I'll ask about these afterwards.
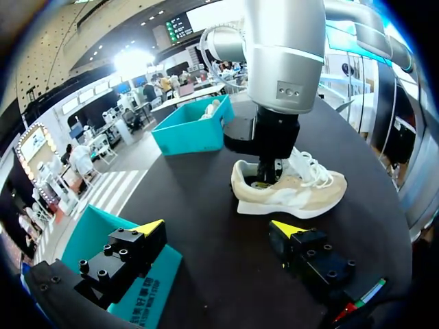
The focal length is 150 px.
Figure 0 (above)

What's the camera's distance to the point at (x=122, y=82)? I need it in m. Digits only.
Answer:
4.5
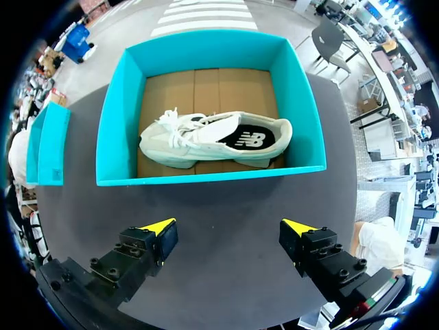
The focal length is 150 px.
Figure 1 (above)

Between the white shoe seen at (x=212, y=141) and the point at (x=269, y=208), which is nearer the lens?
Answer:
white shoe seen at (x=212, y=141)
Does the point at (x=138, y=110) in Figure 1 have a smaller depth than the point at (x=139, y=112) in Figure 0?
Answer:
yes
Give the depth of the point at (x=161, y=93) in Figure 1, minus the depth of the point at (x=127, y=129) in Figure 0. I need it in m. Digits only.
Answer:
-3.4
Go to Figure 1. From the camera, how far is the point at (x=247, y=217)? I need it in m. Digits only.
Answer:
0.3
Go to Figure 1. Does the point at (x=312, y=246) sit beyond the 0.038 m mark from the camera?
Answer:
yes
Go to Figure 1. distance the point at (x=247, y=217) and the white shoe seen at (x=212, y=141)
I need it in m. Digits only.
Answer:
0.2
